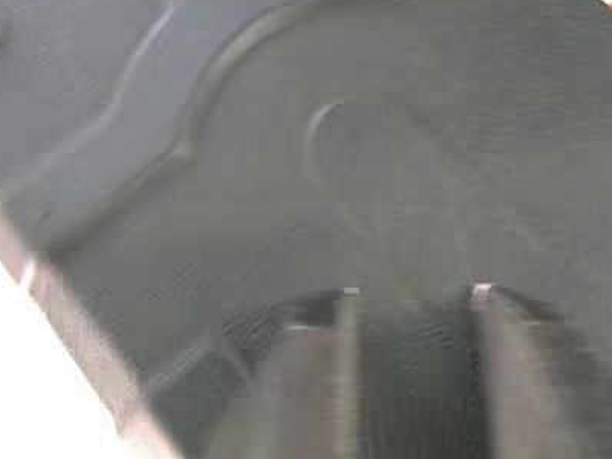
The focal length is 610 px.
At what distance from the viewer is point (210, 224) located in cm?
11.0

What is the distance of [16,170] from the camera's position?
4.52 inches

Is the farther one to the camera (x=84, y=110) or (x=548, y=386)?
(x=84, y=110)

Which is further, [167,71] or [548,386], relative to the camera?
[167,71]

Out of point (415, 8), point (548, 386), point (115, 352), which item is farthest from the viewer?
point (415, 8)

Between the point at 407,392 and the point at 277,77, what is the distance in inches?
2.51

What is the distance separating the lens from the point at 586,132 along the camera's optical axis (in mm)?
115

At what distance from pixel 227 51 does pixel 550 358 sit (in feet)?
0.27

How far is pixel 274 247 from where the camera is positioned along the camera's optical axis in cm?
10.8

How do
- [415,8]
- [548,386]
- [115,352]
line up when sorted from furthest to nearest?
[415,8]
[115,352]
[548,386]

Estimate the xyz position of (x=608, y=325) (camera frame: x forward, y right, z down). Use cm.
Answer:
(10.0, 5.2, 1.7)

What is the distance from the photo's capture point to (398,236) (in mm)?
109

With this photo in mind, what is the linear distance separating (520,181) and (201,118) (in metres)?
0.06

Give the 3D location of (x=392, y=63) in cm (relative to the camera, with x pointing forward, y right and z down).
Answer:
(12.1, 1.7, -3.3)

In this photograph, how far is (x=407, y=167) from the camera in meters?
0.11

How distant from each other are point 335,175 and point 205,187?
0.92 inches

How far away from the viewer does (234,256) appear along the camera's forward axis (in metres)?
0.11

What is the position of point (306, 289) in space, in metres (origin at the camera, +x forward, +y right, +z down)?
(0.105, 0.000, 0.010)

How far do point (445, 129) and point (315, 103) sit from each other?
25 mm

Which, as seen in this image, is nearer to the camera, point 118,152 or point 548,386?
point 548,386

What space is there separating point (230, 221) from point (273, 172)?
0.040ft

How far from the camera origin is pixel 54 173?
0.11 meters

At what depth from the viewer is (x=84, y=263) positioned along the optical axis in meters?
0.11
